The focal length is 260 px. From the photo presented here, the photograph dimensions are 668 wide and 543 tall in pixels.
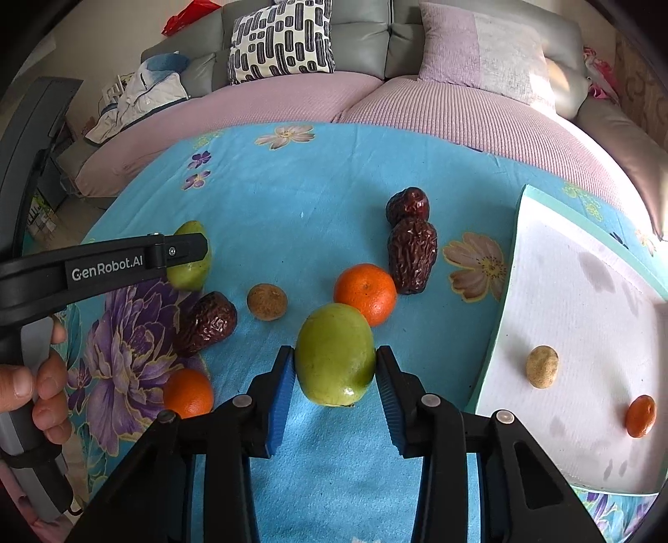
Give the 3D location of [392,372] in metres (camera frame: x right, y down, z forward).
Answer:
(0.023, 0.033, 0.093)

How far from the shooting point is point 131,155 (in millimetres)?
578

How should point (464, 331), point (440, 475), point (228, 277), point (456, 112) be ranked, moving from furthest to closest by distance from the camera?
point (456, 112) > point (228, 277) > point (464, 331) > point (440, 475)

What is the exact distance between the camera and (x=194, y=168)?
303mm

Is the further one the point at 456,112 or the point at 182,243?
the point at 456,112

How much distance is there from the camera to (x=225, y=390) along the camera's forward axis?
146 mm

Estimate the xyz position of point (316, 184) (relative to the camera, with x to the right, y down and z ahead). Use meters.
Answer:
(-0.016, -0.104, 0.245)

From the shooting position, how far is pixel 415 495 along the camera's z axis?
10.1 cm

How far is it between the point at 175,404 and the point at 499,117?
60.0 centimetres

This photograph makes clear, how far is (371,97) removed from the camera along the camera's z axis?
433 millimetres

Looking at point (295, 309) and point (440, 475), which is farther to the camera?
point (295, 309)

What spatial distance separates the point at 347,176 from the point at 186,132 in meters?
0.53

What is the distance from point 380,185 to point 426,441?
0.23m

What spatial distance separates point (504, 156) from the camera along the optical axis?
29.4cm

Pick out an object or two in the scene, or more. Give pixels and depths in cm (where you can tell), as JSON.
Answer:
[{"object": "tan fruit", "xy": [541, 367], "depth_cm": 10.8}, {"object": "small orange fruit", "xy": [640, 415]}, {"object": "white tray", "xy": [585, 292]}, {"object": "small brown fruit", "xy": [266, 301], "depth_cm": 15.8}]

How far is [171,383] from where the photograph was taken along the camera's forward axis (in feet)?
0.42

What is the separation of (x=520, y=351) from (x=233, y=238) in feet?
0.81

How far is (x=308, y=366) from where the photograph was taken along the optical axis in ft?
0.34
